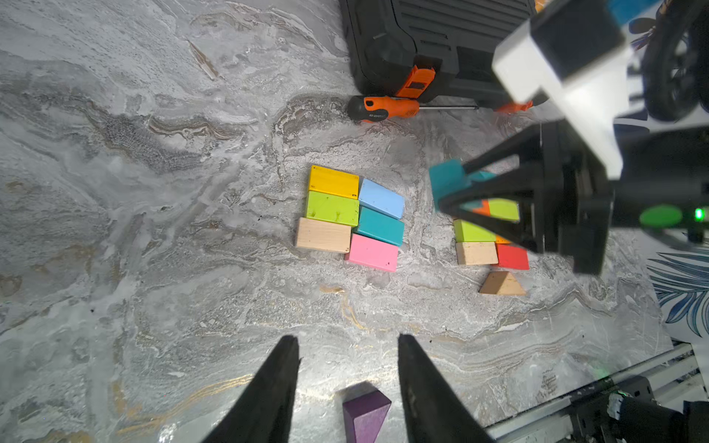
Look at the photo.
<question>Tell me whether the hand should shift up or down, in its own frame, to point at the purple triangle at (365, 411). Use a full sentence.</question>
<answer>For pointing at the purple triangle at (365, 411), the required vertical shift in the gripper's frame is down.</answer>
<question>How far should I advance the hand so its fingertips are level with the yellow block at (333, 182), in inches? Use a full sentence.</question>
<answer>Counting only the direction the gripper points, the yellow block at (333, 182) is ahead of the jaw tips by 8 in.</answer>
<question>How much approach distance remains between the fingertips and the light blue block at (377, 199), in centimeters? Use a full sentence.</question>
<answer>The remaining forward travel before the fingers are even with the light blue block at (377, 199) is 21 cm.</answer>
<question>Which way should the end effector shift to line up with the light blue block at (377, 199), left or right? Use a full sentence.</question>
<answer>In the photo, the light blue block at (377, 199) is found to the right of the gripper.</answer>
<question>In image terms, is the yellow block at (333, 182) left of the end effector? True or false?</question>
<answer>True.</answer>
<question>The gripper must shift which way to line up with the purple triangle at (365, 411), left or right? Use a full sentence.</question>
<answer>To grasp the purple triangle at (365, 411), the jaws have to slide right.</answer>
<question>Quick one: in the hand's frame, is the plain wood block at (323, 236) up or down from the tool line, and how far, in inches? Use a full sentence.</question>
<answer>The up/down offset of the plain wood block at (323, 236) from the tool axis, in the end effector's frame, is 2 in down.</answer>
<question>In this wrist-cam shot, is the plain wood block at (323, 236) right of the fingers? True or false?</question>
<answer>False.</answer>
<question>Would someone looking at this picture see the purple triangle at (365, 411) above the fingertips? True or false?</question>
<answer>False.</answer>
